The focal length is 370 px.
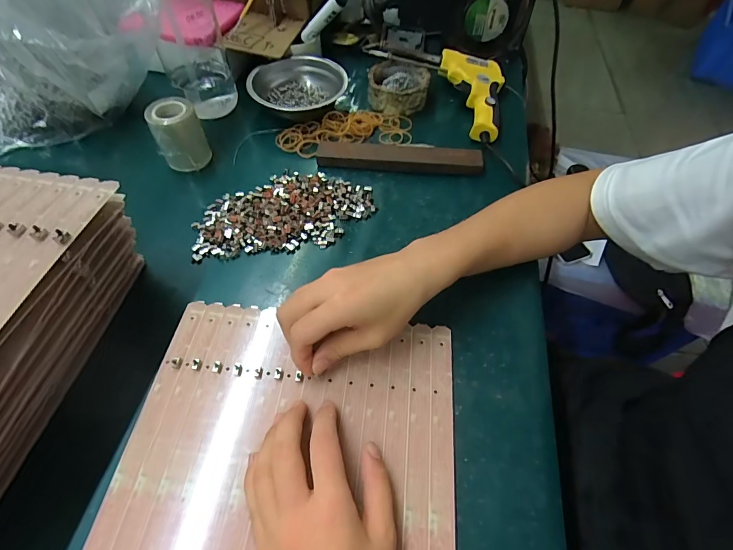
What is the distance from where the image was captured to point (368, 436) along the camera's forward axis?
0.283 metres

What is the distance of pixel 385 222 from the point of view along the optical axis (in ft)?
1.338

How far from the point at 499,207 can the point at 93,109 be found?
0.501 m

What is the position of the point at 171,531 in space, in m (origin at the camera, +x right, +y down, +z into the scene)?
(-0.130, 0.171, 0.249)

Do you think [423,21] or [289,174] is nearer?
[289,174]

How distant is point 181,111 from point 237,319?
0.836 feet

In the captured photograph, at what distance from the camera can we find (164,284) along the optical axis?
0.373 meters

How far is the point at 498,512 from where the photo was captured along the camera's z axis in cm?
25.9

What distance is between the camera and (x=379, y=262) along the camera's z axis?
0.295 m

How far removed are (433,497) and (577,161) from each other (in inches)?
38.61

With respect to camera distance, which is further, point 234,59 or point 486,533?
point 234,59

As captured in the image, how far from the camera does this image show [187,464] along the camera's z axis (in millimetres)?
271

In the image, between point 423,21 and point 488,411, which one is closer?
point 488,411

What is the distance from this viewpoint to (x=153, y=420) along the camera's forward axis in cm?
28.7

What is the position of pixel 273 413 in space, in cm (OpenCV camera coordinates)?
(-7.2, 10.7, 29.0)

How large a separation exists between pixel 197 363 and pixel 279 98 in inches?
15.25

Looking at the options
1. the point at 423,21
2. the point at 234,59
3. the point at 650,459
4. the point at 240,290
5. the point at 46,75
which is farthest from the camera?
the point at 423,21

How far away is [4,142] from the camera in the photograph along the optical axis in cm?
46.4

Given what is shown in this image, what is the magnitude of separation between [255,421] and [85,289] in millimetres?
166

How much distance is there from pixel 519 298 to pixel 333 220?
0.671 ft

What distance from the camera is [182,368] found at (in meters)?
0.310

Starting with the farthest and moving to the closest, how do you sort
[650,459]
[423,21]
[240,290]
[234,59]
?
[423,21] > [234,59] > [240,290] > [650,459]

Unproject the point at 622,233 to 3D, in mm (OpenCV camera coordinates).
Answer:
(226, -37, 332)
